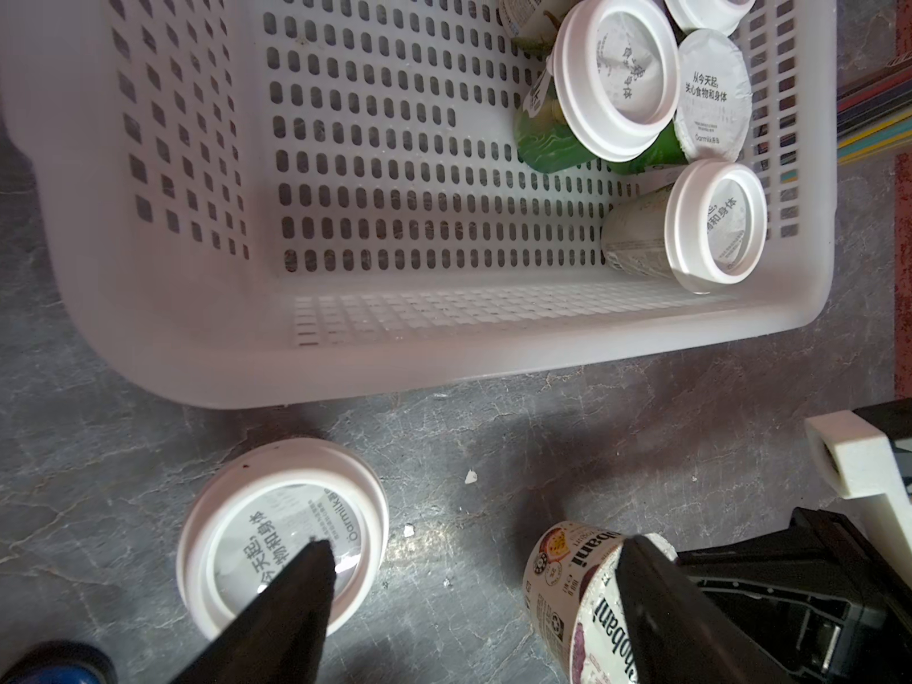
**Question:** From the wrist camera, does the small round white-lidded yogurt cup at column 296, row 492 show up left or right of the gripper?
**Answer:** Left

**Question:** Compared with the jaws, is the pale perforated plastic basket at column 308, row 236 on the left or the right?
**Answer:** Left

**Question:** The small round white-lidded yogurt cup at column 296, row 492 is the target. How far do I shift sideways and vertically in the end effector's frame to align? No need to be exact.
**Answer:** Left by 68 millimetres, then down by 25 millimetres

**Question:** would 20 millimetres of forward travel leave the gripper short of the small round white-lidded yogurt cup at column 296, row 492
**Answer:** Yes

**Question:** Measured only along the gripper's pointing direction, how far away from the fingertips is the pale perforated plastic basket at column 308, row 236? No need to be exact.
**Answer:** 144 millimetres

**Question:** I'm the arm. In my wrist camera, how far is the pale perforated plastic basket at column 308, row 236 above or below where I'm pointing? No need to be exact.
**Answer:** Up by 42 millimetres

